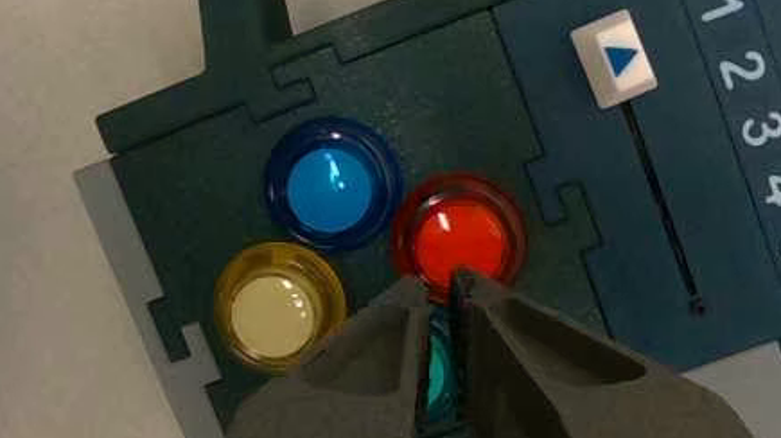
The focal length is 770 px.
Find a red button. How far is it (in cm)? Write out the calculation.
Pixel: (455, 221)
Edges: (393, 248), (519, 218)
Size in pixels = √((519 − 393)² + (248 − 218)²) = 130 px
Physical size ≈ 3.1 cm
Depth = focal length × physical size / size in pixels = 770 × 3.1 / 130 = 18.4 cm
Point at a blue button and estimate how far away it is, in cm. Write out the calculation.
Pixel: (329, 189)
Edges: (286, 190), (372, 190)
Size in pixels = 372 − 286 = 86 px
Physical size ≈ 2.0 cm
Depth = focal length × physical size / size in pixels = 770 × 2.0 / 86 = 17.9 cm
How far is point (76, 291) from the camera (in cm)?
28.5
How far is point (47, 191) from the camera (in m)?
0.281
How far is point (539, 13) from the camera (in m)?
0.178
